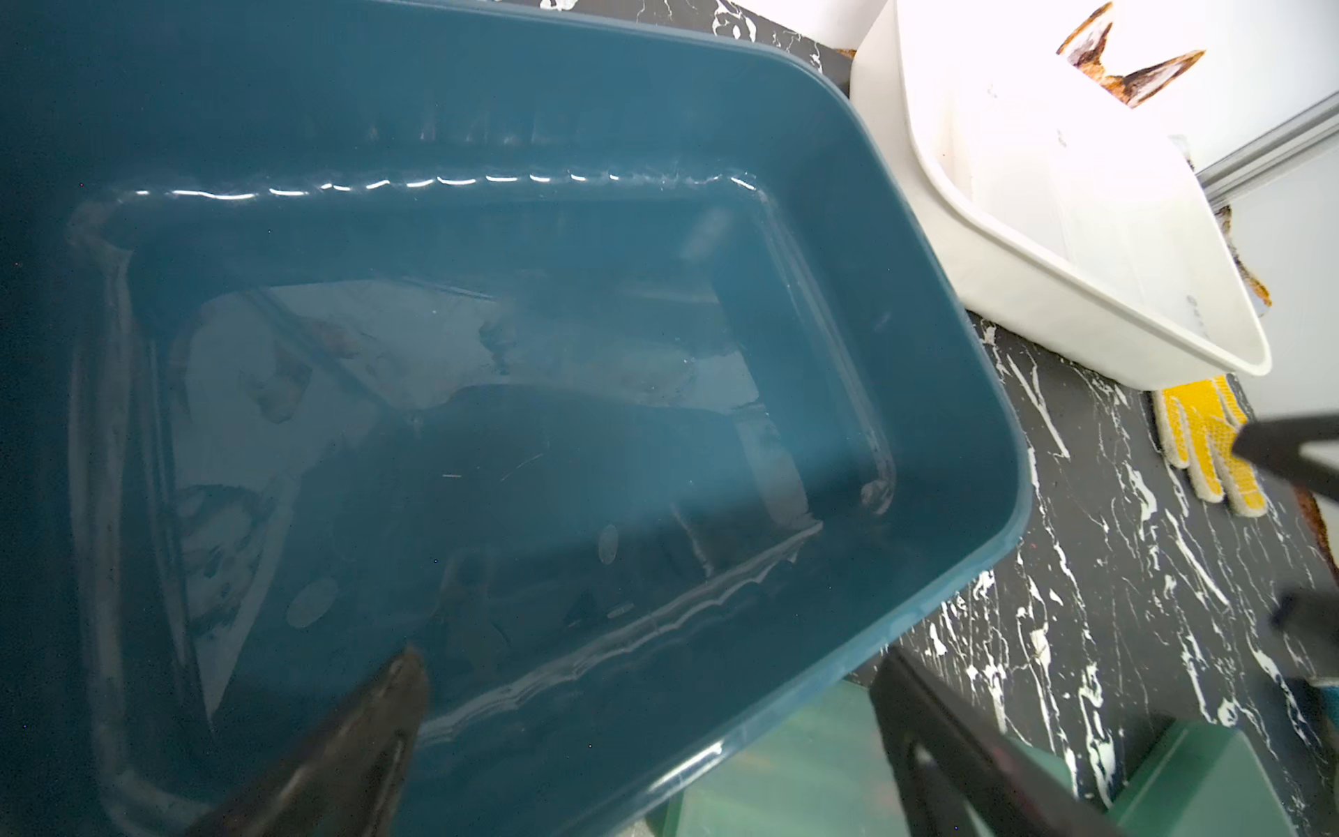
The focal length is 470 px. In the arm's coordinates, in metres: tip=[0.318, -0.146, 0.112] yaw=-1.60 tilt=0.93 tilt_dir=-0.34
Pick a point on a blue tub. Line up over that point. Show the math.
Blue tub: at (513, 370)
Spot straight below the gripper: (559, 648)
Gap right in the image ≈ -0.028 m
Gap up in the image ≈ 0.102 m
Image right, in the arm's axes = (cos(yaw), sin(yaw)) = (cos(-1.60), sin(-1.60)) = (-0.029, -1.000)
Image up, in the arm's axes = (-sin(yaw), cos(yaw)) = (1.000, -0.029)
Move = gap right * image right + gap up * image up = -0.028 * (-0.029, -1.000) + 0.102 * (1.000, -0.029) = (0.103, 0.025) m
Target = tip + move = (0.318, -0.146) + (0.103, 0.025) = (0.421, -0.121) m
Distance to move = sqrt(0.103^2 + 0.025^2) = 0.106 m
Already lined up (within 0.02 m)? 0.106 >= 0.02, so no
